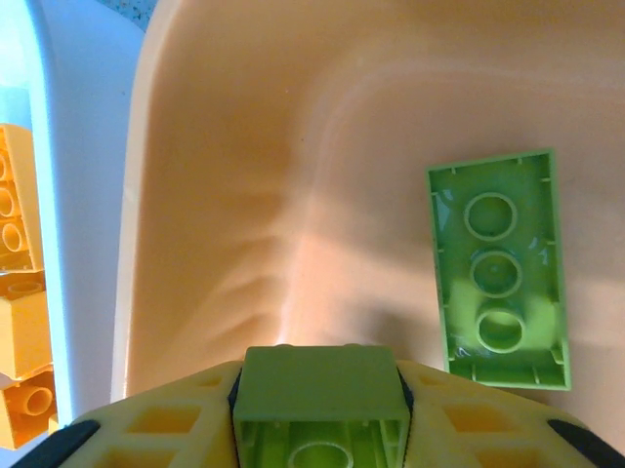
i need the depth for the light green lego at x=316, y=389
Use a full sentence.
Answer: From where the picture was taken, the light green lego at x=316, y=389 is about 75 mm away.
I'd like the distance from the camera to the orange tub at x=244, y=146. Use a full sentence.
Answer: The orange tub at x=244, y=146 lies at roughly 106 mm from the camera.
please estimate depth for pixel x=219, y=52
Tell me briefly.
Answer: The photo places pixel x=219, y=52 at a depth of 84 mm.
Please report the distance between the lens and the long green lego at x=499, y=267. Use a full sentence.
Answer: From the lens, the long green lego at x=499, y=267 is about 109 mm away.
